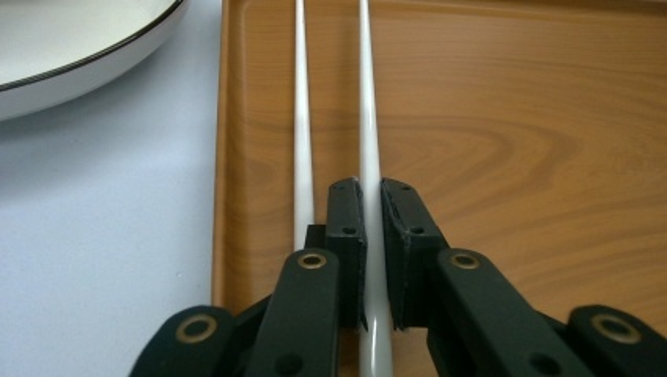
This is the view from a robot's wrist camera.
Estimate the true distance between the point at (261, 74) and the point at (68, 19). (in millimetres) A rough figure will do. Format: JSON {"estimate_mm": 85}
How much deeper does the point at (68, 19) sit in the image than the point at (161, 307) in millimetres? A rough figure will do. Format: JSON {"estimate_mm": 50}
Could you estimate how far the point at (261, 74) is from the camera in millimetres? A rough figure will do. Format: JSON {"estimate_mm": 150}
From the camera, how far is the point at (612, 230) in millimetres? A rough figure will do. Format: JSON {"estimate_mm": 132}
